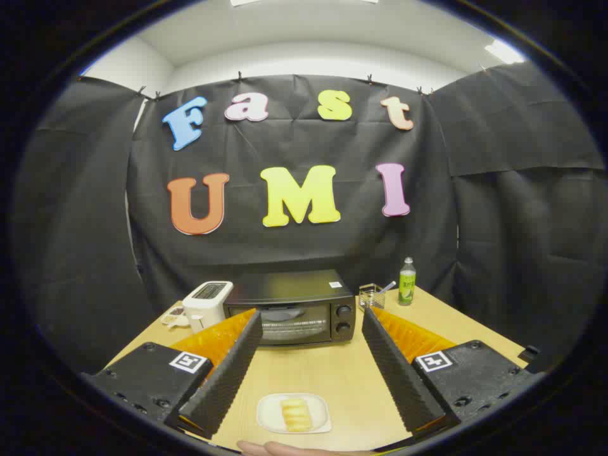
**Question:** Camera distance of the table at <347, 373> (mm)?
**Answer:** 363mm

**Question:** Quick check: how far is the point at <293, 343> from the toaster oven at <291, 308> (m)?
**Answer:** 0.144m

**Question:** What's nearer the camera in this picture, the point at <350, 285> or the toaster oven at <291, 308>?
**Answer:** the toaster oven at <291, 308>

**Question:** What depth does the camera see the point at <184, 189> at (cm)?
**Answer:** 87.6cm

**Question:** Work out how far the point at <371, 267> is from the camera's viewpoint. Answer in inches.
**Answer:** 36.8in

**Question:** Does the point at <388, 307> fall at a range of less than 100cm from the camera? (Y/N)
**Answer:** Y

